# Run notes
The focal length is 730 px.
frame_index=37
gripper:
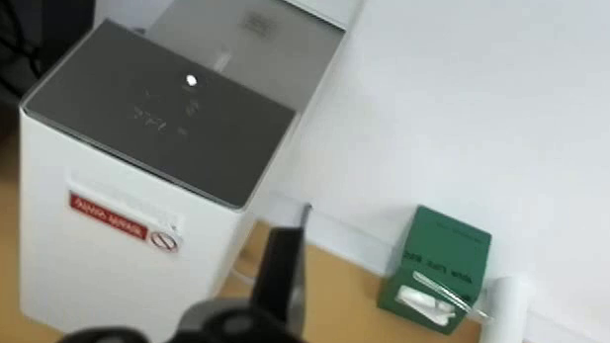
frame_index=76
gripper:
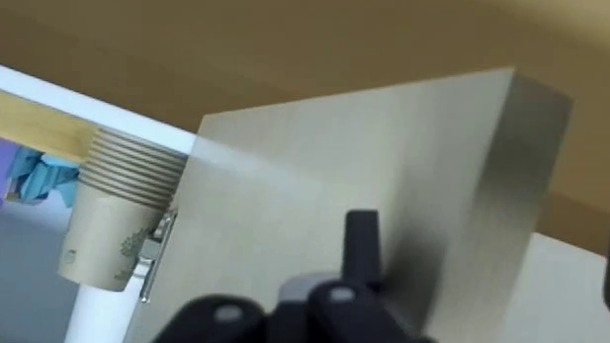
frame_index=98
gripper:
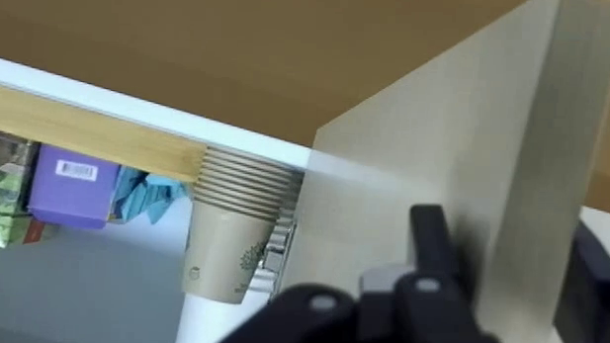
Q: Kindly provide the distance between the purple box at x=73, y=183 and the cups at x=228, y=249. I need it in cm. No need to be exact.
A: It's about 19 centimetres.
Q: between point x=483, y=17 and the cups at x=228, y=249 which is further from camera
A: Farther: point x=483, y=17
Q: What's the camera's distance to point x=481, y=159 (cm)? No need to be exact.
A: The camera is 16 centimetres from point x=481, y=159.
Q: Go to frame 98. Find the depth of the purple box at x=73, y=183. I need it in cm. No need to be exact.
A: Somewhere near 67 centimetres.
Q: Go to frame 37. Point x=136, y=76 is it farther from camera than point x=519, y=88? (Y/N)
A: N.
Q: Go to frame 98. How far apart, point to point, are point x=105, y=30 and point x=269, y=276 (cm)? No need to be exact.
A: I'd say 40 centimetres.
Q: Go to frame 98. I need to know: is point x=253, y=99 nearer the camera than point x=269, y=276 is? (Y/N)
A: N.
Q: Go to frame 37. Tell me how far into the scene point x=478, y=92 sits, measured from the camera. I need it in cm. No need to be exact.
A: Close to 89 centimetres.
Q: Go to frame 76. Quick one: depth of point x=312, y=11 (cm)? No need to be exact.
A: About 85 centimetres from the camera.
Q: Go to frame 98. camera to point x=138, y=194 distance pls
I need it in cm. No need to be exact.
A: Looks like 68 centimetres.
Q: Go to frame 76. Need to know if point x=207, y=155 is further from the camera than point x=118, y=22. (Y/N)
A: N.
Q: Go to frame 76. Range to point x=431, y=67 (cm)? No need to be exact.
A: Around 86 centimetres.
